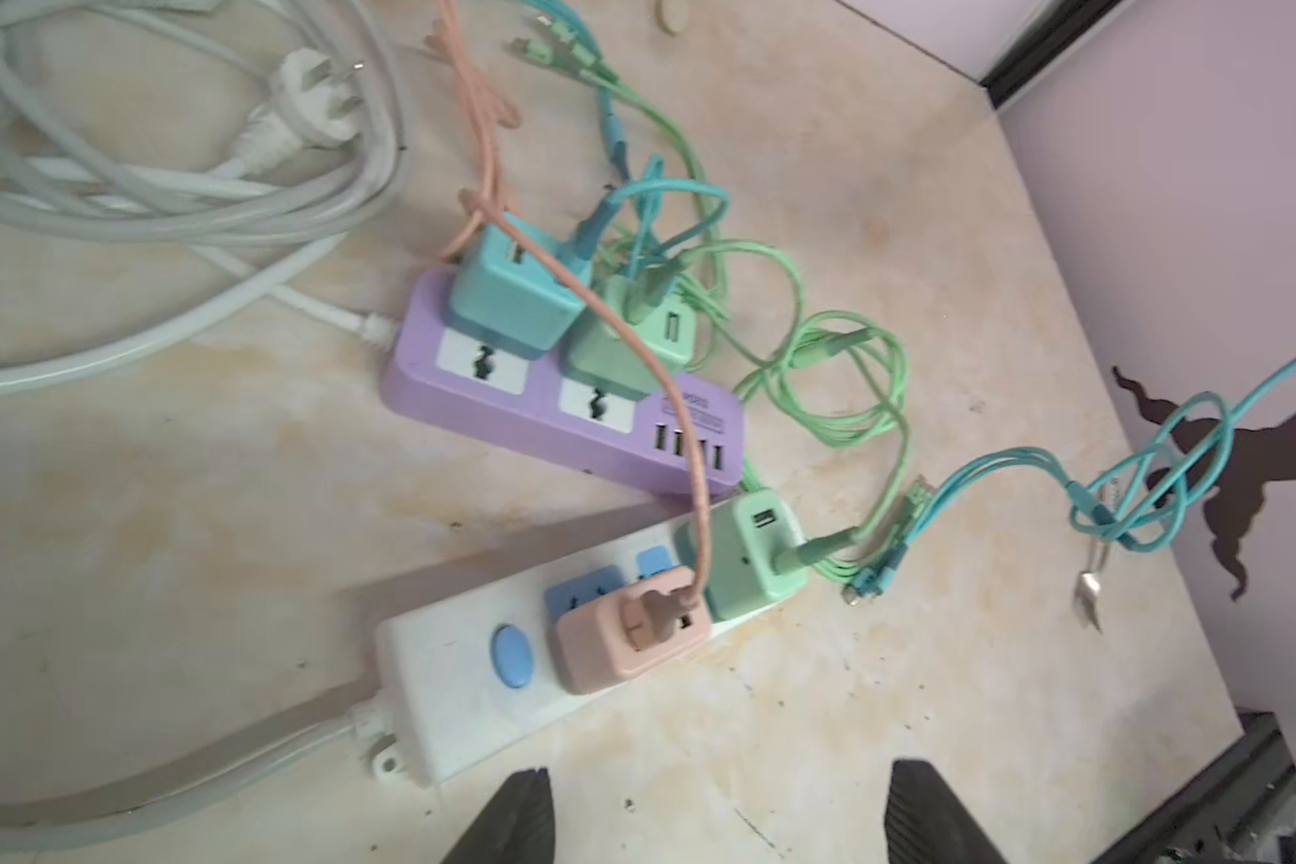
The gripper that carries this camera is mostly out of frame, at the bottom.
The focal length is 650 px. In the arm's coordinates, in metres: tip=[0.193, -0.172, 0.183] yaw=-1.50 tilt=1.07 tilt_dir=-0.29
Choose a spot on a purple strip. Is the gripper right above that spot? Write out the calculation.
Purple strip: at (640, 454)
Spot straight below the gripper: (432, 813)
Error right in the picture ≈ 0.055 m
Error up in the picture ≈ 0.128 m
Picture right, in the arm's axes = (cos(yaw), sin(yaw)) = (cos(-1.50), sin(-1.50)) = (0.071, -0.997)
Picture up, in the arm's axes = (-sin(yaw), cos(yaw)) = (0.997, 0.071)
Move = error right * picture right + error up * picture up = 0.055 * (0.071, -0.997) + 0.128 * (0.997, 0.071) = (0.132, -0.046) m
Target = tip + move = (0.193, -0.172) + (0.132, -0.046) = (0.325, -0.218) m
Length of the move = sqrt(0.132^2 + (-0.046)^2) = 0.140 m
Lined up (within 0.02 m)? 0.140 >= 0.02, so no
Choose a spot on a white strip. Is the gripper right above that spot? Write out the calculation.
White strip: at (441, 678)
Spot straight below the gripper: (432, 813)
Error right in the picture ≈ -0.010 m
Error up in the picture ≈ 0.036 m
Picture right, in the arm's axes = (cos(yaw), sin(yaw)) = (cos(-1.50), sin(-1.50)) = (0.071, -0.997)
Picture up, in the arm's axes = (-sin(yaw), cos(yaw)) = (0.997, 0.071)
Move = error right * picture right + error up * picture up = -0.010 * (0.071, -0.997) + 0.036 * (0.997, 0.071) = (0.035, 0.013) m
Target = tip + move = (0.193, -0.172) + (0.035, 0.013) = (0.228, -0.159) m
Length of the move = sqrt(0.035^2 + 0.013^2) = 0.037 m
Lined up (within 0.02 m)? 0.037 >= 0.02, so no
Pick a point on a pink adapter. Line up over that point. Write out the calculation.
Pink adapter: at (620, 634)
Spot straight below the gripper: (432, 813)
Error right in the picture ≈ 0.031 m
Error up in the picture ≈ 0.045 m
Picture right, in the arm's axes = (cos(yaw), sin(yaw)) = (cos(-1.50), sin(-1.50)) = (0.071, -0.997)
Picture up, in the arm's axes = (-sin(yaw), cos(yaw)) = (0.997, 0.071)
Move = error right * picture right + error up * picture up = 0.031 * (0.071, -0.997) + 0.045 * (0.997, 0.071) = (0.047, -0.028) m
Target = tip + move = (0.193, -0.172) + (0.047, -0.028) = (0.240, -0.200) m
Length of the move = sqrt(0.047^2 + (-0.028)^2) = 0.055 m
Lined up before moving (within 0.02 m)? 0.055 >= 0.02, so no
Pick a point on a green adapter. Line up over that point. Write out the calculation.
Green adapter: at (742, 561)
Spot straight below the gripper: (432, 813)
Error right in the picture ≈ 0.084 m
Error up in the picture ≈ 0.078 m
Picture right, in the arm's axes = (cos(yaw), sin(yaw)) = (cos(-1.50), sin(-1.50)) = (0.071, -0.997)
Picture up, in the arm's axes = (-sin(yaw), cos(yaw)) = (0.997, 0.071)
Move = error right * picture right + error up * picture up = 0.084 * (0.071, -0.997) + 0.078 * (0.997, 0.071) = (0.084, -0.078) m
Target = tip + move = (0.193, -0.172) + (0.084, -0.078) = (0.277, -0.250) m
Length of the move = sqrt(0.084^2 + (-0.078)^2) = 0.115 m
Lined up before moving (within 0.02 m)? 0.115 >= 0.02, so no
